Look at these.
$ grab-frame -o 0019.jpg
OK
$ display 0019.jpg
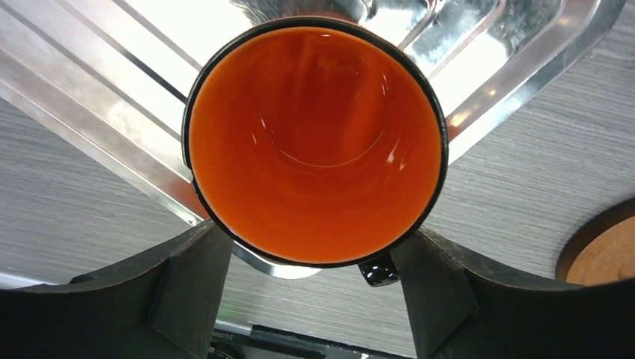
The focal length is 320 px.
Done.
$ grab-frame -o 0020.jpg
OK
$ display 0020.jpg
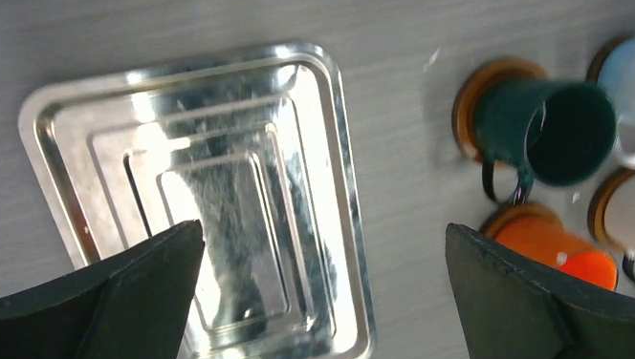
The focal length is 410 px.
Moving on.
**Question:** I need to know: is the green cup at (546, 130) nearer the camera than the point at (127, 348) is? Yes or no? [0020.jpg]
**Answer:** No.

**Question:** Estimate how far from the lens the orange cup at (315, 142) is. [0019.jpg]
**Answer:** 18.6 cm.

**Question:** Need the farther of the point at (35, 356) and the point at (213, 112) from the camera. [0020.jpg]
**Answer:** The point at (213, 112).

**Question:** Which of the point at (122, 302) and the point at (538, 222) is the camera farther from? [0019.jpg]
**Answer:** The point at (538, 222).

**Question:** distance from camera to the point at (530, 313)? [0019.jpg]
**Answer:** 5.4 cm.

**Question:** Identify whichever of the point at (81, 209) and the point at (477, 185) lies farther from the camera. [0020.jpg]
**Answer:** The point at (477, 185).

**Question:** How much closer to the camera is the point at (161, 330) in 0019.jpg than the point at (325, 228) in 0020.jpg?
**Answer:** 32.8 cm.

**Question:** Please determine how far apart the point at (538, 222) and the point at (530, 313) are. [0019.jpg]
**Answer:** 19.3 cm.

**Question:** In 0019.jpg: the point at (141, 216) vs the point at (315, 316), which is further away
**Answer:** The point at (315, 316).

